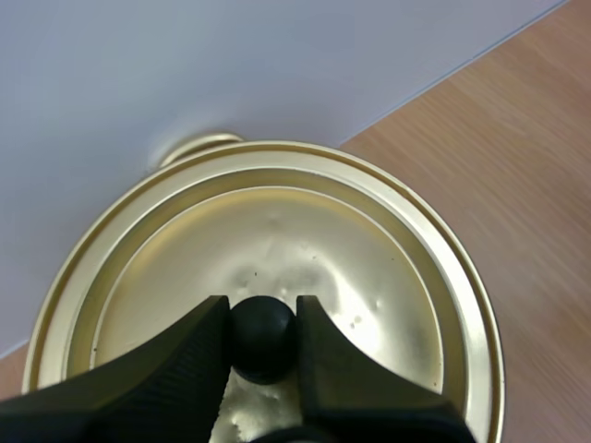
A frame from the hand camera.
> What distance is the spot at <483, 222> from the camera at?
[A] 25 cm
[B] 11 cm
A
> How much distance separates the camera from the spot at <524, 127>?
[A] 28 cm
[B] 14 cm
A
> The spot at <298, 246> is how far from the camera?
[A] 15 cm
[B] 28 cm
A
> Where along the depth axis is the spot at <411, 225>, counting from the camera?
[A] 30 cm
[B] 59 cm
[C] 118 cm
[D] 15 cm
D
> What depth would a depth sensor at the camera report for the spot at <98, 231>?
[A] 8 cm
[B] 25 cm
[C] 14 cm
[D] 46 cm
C
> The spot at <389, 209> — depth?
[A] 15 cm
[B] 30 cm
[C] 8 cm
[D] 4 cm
A
